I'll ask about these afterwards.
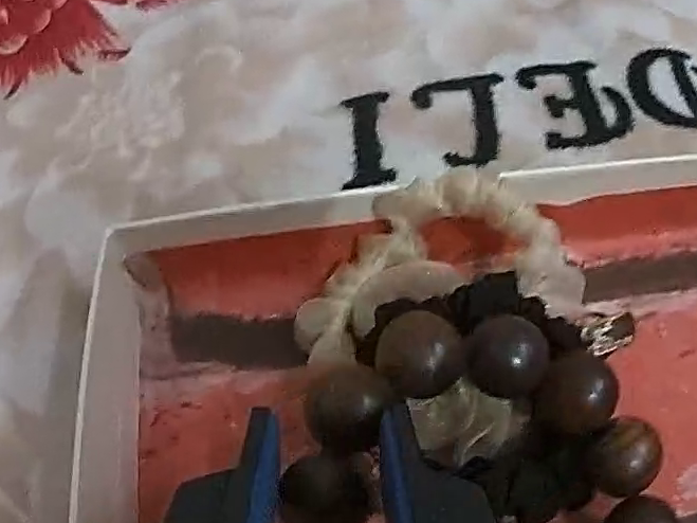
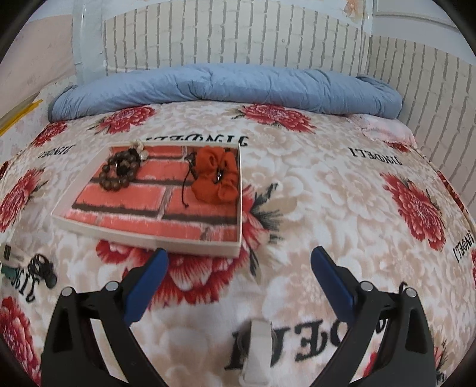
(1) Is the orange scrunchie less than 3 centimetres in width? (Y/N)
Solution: N
